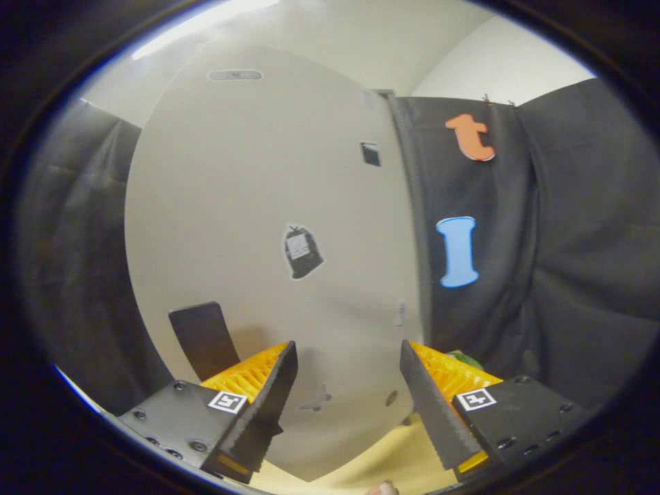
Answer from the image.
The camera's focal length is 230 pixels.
Estimate the camera's range to pixel (518, 373). Measure in cm.
roughly 55.4 cm
How far is pixel (442, 210) from me, looking through this camera? Measure in cm.
roughly 62.6 cm
How far is pixel (422, 163) from where the picture was taken? Measure in cm.
roughly 62.5 cm
Can you tell how far pixel (500, 350) is from the camera? Measure in cm.
roughly 63.0 cm
